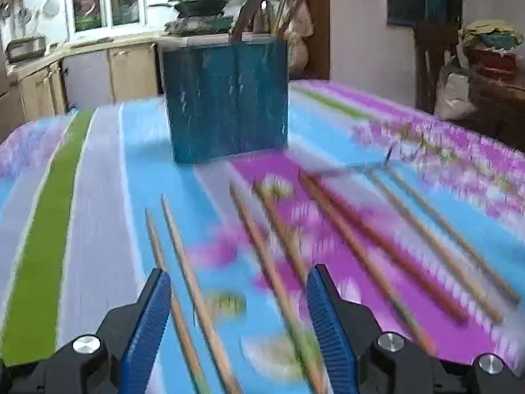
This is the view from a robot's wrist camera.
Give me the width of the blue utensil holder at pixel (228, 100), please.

Close to 14.0 centimetres.

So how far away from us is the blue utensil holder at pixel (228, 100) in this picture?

Roughly 37.2 centimetres from the viewpoint.

